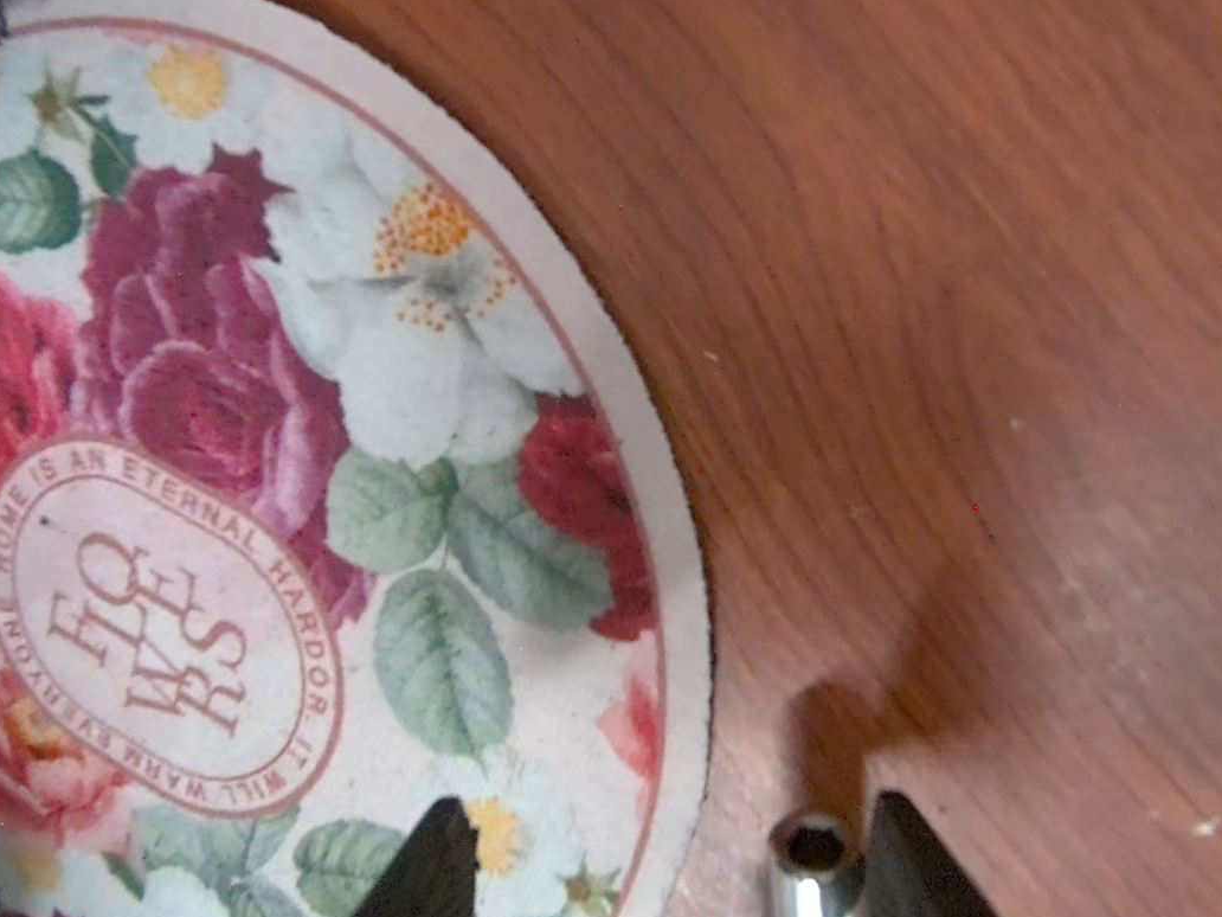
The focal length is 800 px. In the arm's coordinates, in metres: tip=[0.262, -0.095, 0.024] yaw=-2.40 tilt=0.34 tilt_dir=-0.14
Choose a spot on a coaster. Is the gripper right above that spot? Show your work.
Coaster: pixel (220, 514)
Going straight down, the gripper lands at: (706, 772)
Offset right in the picture ≈ -0.073 m
Offset up in the picture ≈ 0.028 m
Picture right, in the arm's axes = (cos(yaw), sin(yaw)) = (cos(-2.40), sin(-2.40)) = (-0.737, -0.675)
Picture up, in the arm's axes = (-sin(yaw), cos(yaw)) = (0.675, -0.737)
Move = offset right × picture right + offset up × picture up = -0.073 × (-0.737, -0.675) + 0.028 × (0.675, -0.737) = (0.073, 0.029) m
New position = tip + move = (0.262, -0.095) + (0.073, 0.029) = (0.335, -0.066) m
Distance to move = √(0.073² + 0.029²) = 0.079 m
Lined up (within 0.02 m)? 0.079 ≥ 0.02, so no
